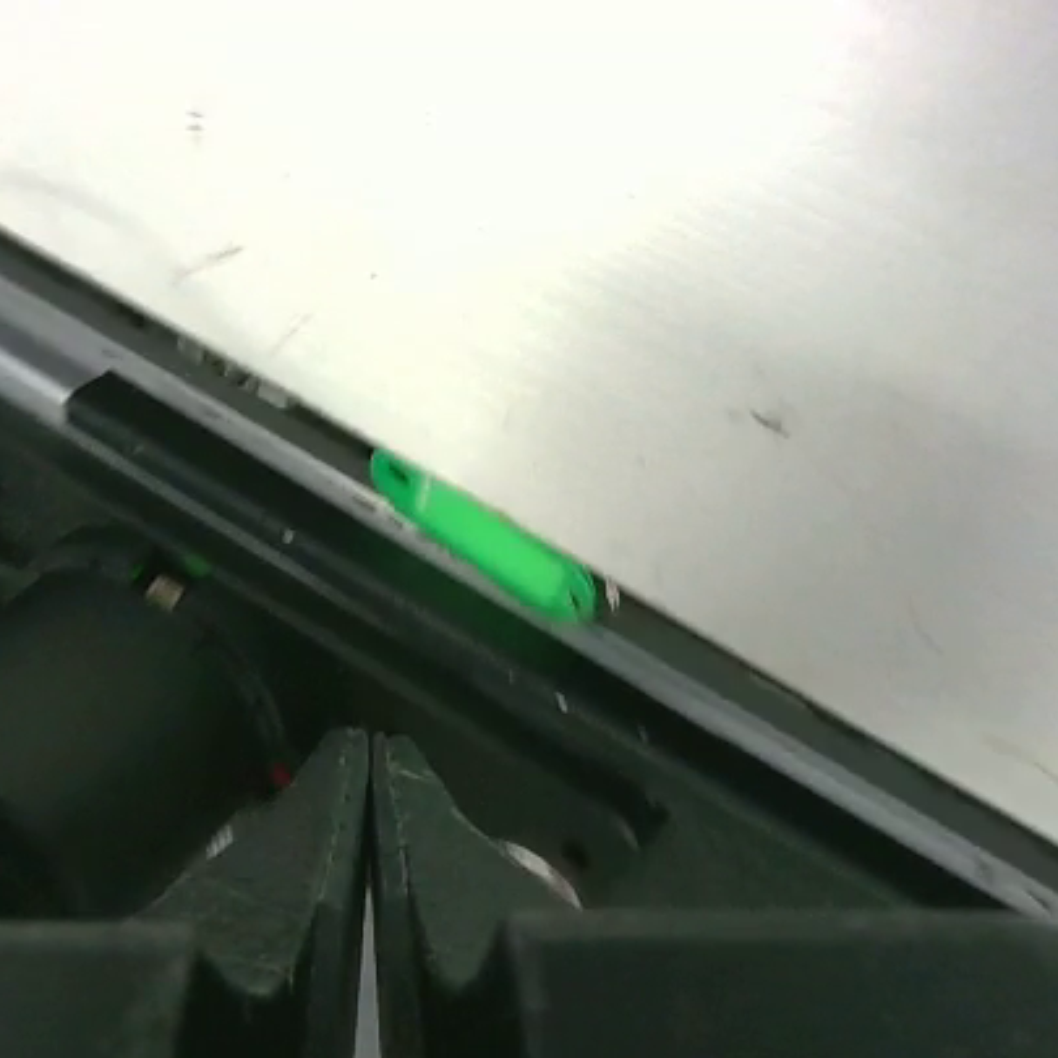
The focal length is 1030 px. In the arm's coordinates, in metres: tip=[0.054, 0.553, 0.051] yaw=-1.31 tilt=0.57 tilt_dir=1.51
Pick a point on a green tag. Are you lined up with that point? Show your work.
Green tag: at (547, 581)
Where the gripper would land: (506, 591)
Gap right in the picture ≈ 0.008 m
Gap up in the picture ≈ 0.005 m
Picture right, in the arm's axes = (cos(yaw), sin(yaw)) = (cos(-1.31), sin(-1.31)) = (0.258, -0.966)
Picture up, in the arm's axes = (-sin(yaw), cos(yaw)) = (0.966, 0.258)
Move = gap right × picture right + gap up × picture up = 0.008 × (0.258, -0.966) + 0.005 × (0.966, 0.258) = (0.007, -0.006) m
New position = tip + move = (0.054, 0.553) + (0.007, -0.006) = (0.061, 0.547) m
Length of the move = √(0.007² + (-0.006)²) = 0.009 m
Lined up (within 0.02 m)? 0.009 < 0.02, so yes
